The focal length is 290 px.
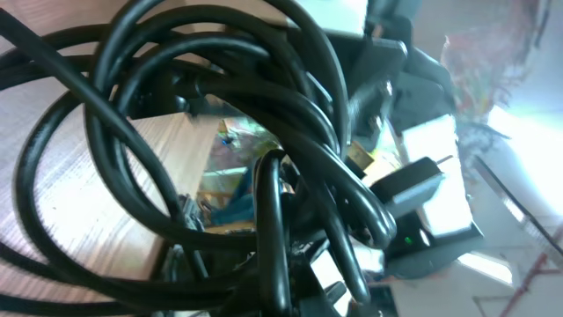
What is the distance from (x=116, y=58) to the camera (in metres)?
0.088

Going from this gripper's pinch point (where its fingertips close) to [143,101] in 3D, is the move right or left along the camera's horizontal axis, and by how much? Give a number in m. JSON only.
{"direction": "left", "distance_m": 0.046}

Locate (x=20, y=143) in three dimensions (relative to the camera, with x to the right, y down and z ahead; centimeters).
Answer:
(-24.6, -1.5, 26.6)

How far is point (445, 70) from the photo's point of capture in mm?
248

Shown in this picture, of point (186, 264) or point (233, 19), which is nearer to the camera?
point (233, 19)

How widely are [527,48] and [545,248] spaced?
1.958 m

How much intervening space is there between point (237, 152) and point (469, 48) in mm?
2458

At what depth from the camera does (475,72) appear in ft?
9.284

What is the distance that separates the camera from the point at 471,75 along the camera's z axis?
2.843 metres

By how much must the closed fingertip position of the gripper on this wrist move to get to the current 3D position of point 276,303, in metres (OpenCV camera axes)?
(0.000, 0.000, -0.028)

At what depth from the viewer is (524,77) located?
2791 mm

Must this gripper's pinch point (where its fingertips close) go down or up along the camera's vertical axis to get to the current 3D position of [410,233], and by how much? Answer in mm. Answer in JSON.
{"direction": "down", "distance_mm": 66}

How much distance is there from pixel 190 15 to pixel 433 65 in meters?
0.226

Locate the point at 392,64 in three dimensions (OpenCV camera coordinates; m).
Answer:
(0.060, -0.051, 0.154)

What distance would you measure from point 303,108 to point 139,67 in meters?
0.054

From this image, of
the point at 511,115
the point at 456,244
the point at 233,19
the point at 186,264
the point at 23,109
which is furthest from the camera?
the point at 511,115

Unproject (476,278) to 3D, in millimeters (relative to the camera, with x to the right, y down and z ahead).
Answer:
(2118, 1299, 3075)

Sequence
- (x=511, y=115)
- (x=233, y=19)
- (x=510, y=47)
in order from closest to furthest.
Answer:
(x=233, y=19) < (x=510, y=47) < (x=511, y=115)

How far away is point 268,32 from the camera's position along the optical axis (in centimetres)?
10.2

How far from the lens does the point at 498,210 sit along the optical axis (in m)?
3.043

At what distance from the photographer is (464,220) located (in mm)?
358

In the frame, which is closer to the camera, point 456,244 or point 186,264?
point 456,244

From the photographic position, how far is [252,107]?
0.100 metres

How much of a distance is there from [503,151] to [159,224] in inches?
148.89

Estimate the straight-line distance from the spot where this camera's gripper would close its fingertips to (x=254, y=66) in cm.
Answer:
6.9

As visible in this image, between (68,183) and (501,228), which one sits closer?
(68,183)

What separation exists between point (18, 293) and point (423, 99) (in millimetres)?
396
